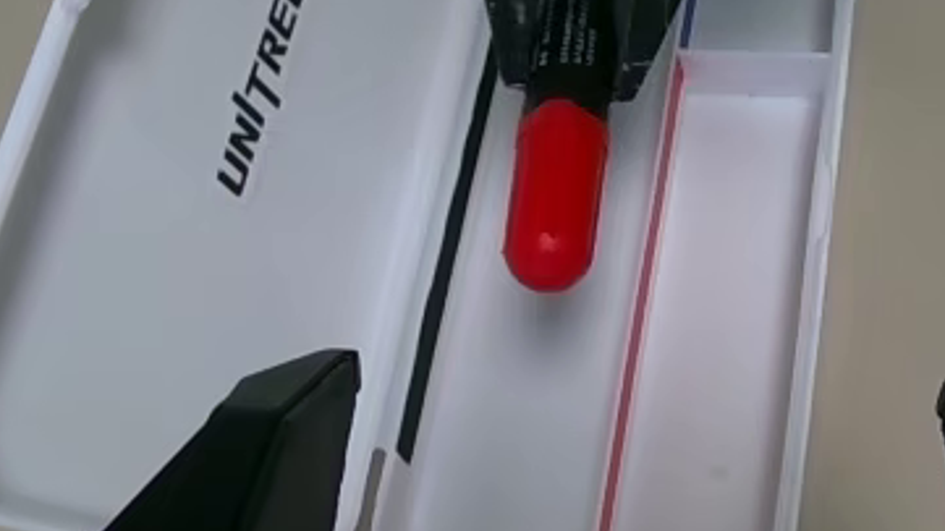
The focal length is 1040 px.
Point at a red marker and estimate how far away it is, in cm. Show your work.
Pixel: (571, 77)
Edge pixels: (539, 30), (617, 40)
Span in the image = √((617 − 539)² + (40 − 30)²) = 79 px
Real span ≈ 1.5 cm
Depth = focal length × real span / span in the image = 1040 × 1.5 / 79 = 19.7 cm
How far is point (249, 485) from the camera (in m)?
0.09
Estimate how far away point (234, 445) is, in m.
0.10
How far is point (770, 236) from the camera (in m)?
0.23
